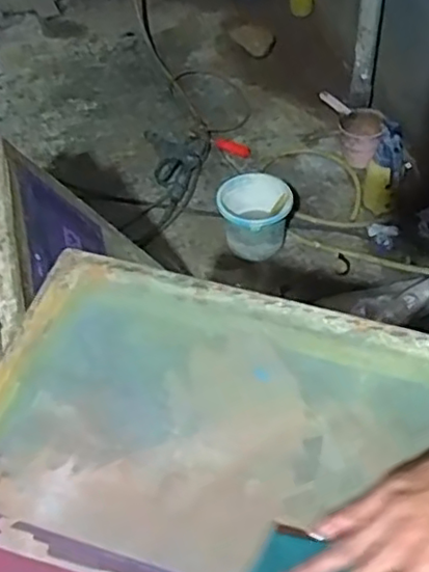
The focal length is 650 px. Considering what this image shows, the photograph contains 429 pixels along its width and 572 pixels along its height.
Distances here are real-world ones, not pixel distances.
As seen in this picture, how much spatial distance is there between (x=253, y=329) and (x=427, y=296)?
0.82m

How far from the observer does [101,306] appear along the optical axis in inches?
23.30

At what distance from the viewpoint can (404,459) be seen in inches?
19.59

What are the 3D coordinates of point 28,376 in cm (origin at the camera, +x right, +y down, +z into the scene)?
(-14.7, 7.2, 55.0)

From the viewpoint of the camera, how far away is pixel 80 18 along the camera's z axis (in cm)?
256.1

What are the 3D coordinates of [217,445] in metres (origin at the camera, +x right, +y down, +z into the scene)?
(0.005, 0.123, 0.514)

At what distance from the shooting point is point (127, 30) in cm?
244.8

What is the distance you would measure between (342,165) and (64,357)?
156.2 cm

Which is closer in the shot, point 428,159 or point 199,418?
point 199,418

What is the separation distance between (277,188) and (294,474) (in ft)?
4.29

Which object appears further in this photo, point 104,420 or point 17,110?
point 17,110

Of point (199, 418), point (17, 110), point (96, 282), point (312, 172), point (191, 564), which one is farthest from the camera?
point (17, 110)

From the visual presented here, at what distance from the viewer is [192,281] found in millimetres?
604

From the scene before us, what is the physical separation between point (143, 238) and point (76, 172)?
0.34m

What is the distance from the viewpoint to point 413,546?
0.41 m

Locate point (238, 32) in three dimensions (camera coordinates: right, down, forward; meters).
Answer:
(0.091, -0.908, 2.305)

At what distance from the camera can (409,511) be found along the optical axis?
42.7cm

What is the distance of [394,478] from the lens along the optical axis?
454 mm

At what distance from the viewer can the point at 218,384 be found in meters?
0.54

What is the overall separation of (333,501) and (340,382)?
3.92 inches

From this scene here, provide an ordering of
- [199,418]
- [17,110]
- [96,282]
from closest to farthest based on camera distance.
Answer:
1. [199,418]
2. [96,282]
3. [17,110]

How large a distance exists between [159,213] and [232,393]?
137.1 cm

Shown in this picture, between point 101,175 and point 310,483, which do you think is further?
point 101,175
